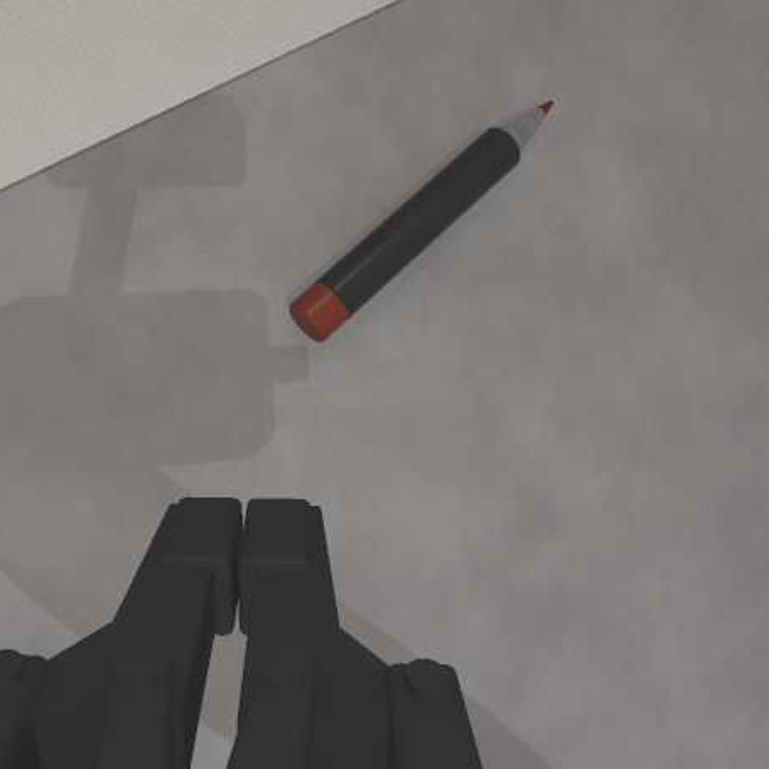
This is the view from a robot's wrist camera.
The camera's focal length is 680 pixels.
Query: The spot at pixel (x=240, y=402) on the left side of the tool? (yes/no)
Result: Yes
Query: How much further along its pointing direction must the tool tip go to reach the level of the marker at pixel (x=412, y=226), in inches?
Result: Approx. 6.0 inches
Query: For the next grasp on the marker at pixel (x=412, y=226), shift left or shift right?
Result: Right
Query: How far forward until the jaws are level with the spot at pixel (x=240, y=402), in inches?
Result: Approx. 5.0 inches
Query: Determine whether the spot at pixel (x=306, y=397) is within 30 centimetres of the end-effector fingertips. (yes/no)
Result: Yes
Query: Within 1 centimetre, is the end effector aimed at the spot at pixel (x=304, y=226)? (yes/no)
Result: No
